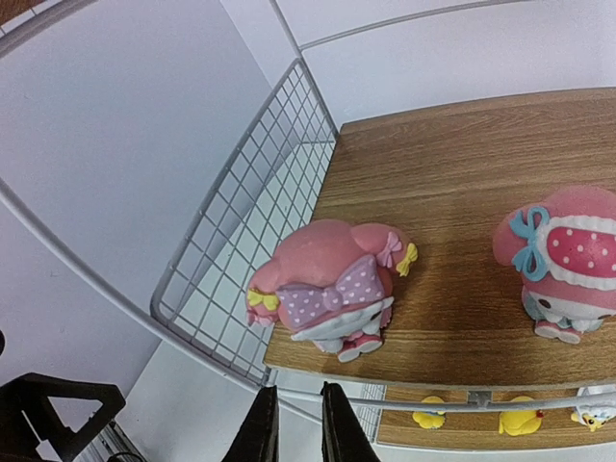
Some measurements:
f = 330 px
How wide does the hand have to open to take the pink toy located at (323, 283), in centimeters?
4 centimeters
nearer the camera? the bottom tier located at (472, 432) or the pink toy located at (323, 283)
the pink toy
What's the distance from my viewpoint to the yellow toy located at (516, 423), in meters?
0.20 meters
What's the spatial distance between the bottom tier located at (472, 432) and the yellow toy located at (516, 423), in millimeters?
63 millimeters
